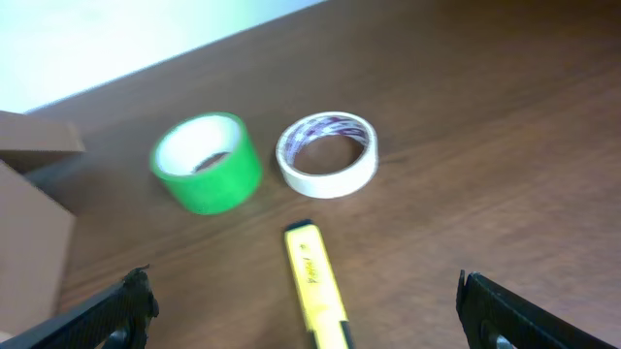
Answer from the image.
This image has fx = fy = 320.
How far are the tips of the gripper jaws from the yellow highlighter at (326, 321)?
I'd put it at 4.5 inches.

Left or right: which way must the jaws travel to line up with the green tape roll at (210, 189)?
Left!

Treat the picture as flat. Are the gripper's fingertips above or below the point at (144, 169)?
The gripper's fingertips appear below the point at (144, 169) in the picture.

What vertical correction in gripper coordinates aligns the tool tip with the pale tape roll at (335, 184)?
The up/down offset of the pale tape roll at (335, 184) from the tool axis, in the gripper's frame, is 1.9 inches down.

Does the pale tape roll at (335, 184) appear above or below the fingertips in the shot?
In the shot, the pale tape roll at (335, 184) is above the fingertips.

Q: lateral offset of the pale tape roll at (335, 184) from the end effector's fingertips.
Probably 0.9 inches right.

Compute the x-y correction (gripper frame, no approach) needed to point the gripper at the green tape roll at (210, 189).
Move the gripper 3.3 inches left and 2.1 inches down.

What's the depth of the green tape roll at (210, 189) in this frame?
That's 10.5 inches.

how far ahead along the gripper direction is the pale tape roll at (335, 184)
About 6.6 inches along the axis.

